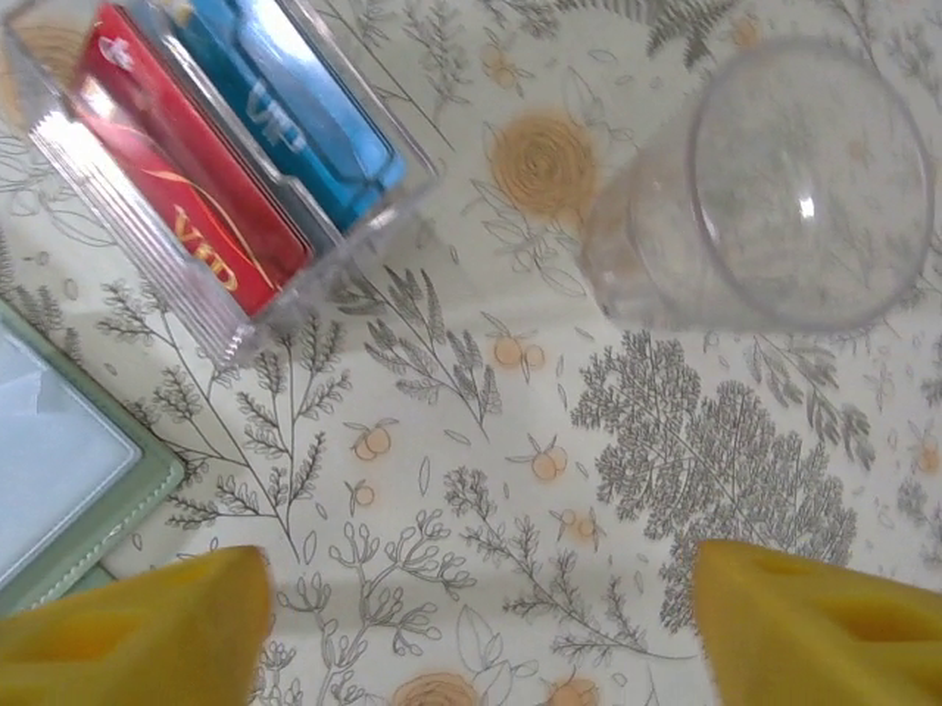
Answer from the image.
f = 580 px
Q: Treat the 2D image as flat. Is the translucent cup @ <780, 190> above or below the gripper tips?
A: The translucent cup @ <780, 190> appears above the gripper tips in the 2D image.
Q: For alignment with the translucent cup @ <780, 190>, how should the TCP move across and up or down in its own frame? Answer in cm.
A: Go 12cm right and 4cm up.
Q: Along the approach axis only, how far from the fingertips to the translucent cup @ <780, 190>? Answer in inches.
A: 6in forward.
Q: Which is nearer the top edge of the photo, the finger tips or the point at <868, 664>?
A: The finger tips are nearer the top of the photo than the point at <868, 664>.
